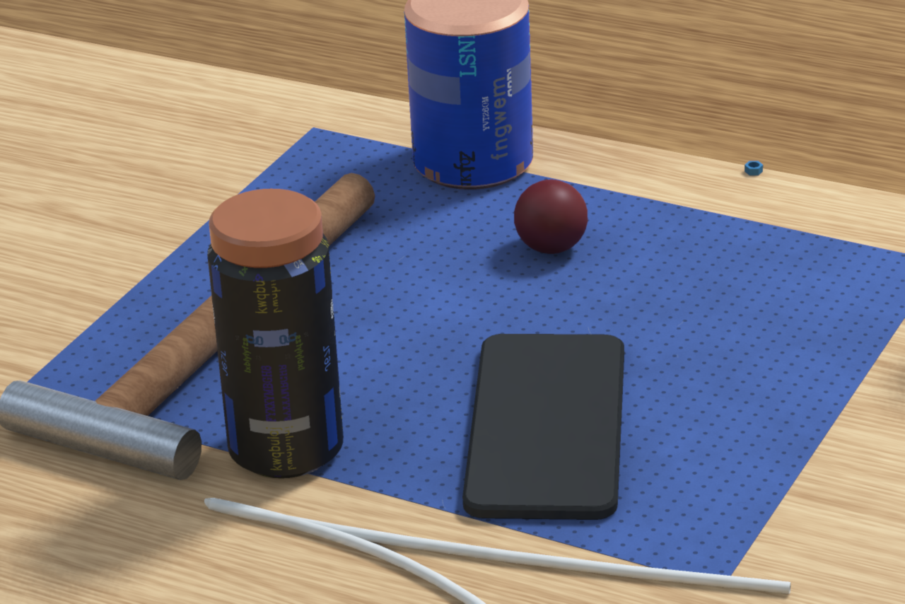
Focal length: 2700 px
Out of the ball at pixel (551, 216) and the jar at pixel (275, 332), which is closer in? the jar
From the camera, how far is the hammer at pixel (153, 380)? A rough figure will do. 5 feet
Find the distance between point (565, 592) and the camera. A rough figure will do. 4 feet
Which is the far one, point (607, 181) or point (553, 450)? point (607, 181)
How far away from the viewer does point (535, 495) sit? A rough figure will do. 4 feet
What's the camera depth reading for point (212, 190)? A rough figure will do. 5 feet
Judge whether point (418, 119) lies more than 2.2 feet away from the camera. yes
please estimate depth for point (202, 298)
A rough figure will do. 5 feet
